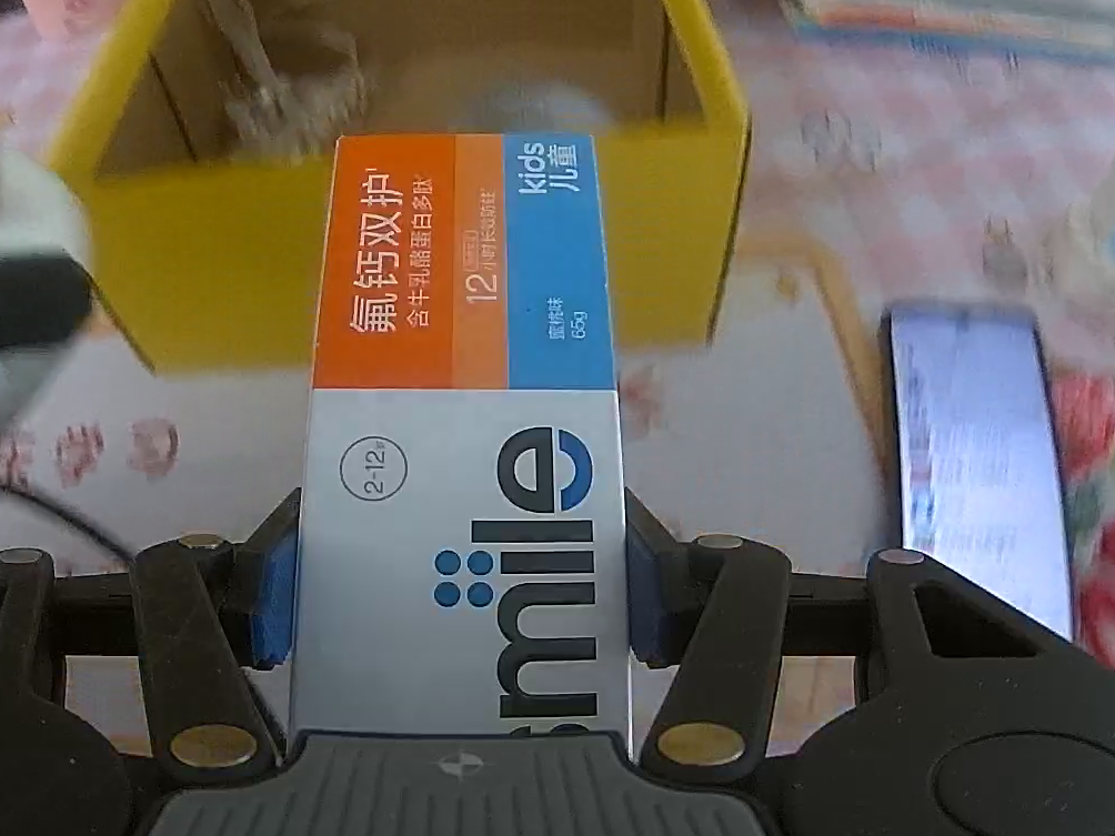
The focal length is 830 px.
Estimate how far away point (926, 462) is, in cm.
27.5
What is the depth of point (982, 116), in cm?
39.9
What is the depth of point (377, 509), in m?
0.118
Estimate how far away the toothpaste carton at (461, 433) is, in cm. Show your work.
Physical span ~ 4.7 cm
Opposite edges: (309, 433), (618, 435)
Span in pixels = sqrt((618 - 309)**2 + (435 - 433)**2) = 309 px
Depth = focal length * physical span / span in pixels = 830 * 4.7 / 309 = 12.6 cm
